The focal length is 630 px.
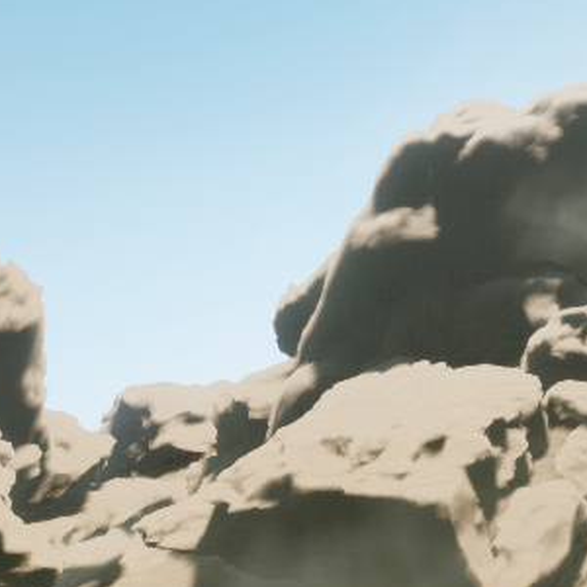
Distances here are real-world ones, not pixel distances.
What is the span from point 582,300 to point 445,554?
39415 mm

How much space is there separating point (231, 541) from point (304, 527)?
6702 mm

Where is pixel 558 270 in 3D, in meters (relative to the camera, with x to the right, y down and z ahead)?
(31.33, -2.53, 70.46)

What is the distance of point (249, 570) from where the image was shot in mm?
54754

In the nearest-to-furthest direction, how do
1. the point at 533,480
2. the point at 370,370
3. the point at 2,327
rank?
1. the point at 533,480
2. the point at 370,370
3. the point at 2,327

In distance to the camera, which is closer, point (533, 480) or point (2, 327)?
point (533, 480)

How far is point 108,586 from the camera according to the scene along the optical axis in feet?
261

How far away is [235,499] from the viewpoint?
50.4 metres

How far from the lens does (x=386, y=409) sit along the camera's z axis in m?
55.7

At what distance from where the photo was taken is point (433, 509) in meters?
40.7

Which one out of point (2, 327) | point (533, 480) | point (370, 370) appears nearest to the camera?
point (533, 480)

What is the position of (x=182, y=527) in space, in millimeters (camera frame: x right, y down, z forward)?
(-9186, 20412, 53909)

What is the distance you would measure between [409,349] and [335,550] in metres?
33.0

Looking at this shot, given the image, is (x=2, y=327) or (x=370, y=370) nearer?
(x=370, y=370)

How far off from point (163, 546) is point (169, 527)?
1.88m

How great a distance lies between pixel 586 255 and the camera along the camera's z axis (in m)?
74.5

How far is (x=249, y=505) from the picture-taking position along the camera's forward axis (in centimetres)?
4897

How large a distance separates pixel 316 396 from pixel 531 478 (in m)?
36.2

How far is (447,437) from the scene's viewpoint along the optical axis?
4671cm

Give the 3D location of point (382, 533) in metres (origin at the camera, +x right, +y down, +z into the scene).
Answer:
(6.49, 17.41, 42.73)

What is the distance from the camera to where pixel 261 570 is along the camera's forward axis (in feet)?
177

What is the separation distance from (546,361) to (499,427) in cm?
1332
